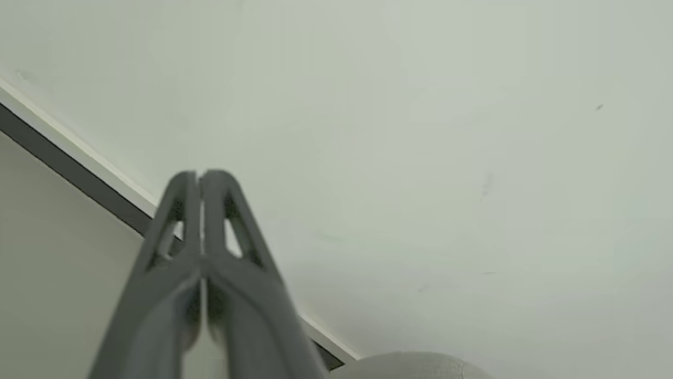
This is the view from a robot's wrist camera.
Depth estimate for point (470, 120), please. Answer: 0.747 meters
Depth estimate for point (611, 354), please. Answer: 1.096 meters
Depth estimate for point (198, 82), please. Answer: 0.659 meters
Depth estimate for point (471, 8), please. Answer: 0.648 meters
